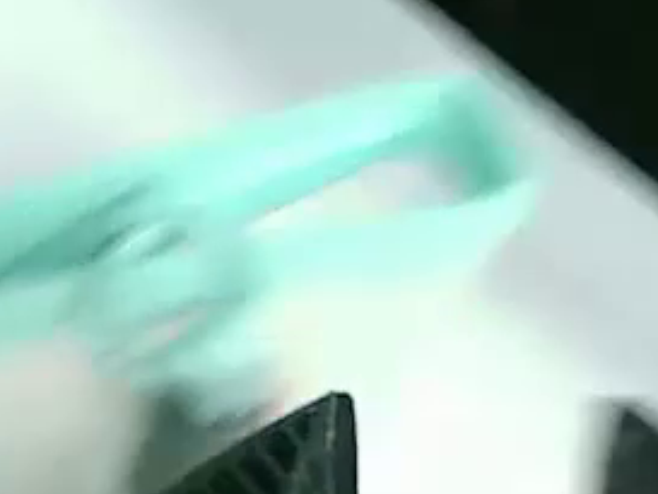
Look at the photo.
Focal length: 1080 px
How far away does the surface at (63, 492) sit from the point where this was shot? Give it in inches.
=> Roughly 12.8 inches.
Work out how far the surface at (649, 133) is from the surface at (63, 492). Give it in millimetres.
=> About 346 millimetres apart.
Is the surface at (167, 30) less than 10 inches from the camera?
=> no
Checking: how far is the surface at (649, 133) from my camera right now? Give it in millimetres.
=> The depth is 539 millimetres.
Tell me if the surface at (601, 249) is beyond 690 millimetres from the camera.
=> no
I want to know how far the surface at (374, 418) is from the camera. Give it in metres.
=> Close to 0.362 metres.
